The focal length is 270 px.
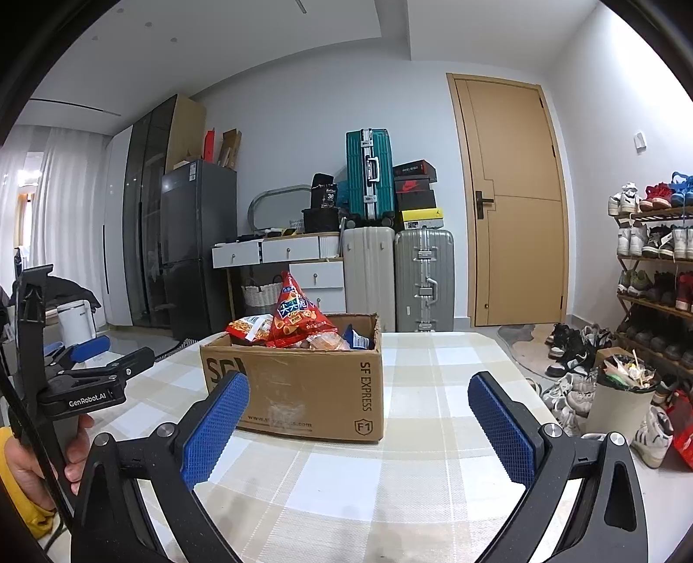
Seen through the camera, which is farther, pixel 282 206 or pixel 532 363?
pixel 282 206

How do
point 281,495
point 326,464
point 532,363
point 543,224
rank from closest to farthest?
point 281,495, point 326,464, point 532,363, point 543,224

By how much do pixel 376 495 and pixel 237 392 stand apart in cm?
16.0

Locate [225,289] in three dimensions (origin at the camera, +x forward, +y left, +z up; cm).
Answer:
(238.3, 115.7, -6.5)

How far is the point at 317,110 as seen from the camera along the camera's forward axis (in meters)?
2.35

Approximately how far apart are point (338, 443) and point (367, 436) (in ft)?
0.11

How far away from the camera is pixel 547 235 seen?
6.989 feet

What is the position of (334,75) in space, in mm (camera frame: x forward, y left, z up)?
(2256, 157, 2236)

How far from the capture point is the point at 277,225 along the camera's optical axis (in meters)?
2.56

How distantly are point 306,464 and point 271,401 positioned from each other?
0.07 meters

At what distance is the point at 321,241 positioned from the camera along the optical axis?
1.89 meters

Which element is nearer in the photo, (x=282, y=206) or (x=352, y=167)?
(x=352, y=167)

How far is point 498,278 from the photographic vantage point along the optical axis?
7.471 feet

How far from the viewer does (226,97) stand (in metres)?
2.48

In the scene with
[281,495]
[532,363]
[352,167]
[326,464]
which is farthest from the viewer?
[352,167]

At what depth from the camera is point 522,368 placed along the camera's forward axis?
1345 millimetres

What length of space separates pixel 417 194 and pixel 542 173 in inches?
62.78

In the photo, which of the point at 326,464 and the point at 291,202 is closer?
the point at 326,464

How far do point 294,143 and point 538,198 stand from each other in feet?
8.34

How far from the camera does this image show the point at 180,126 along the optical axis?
2.21 meters

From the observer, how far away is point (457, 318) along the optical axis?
7.819 feet

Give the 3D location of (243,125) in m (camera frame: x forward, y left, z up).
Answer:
(2.505, 1.182, 1.786)

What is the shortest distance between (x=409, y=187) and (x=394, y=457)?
193.3cm
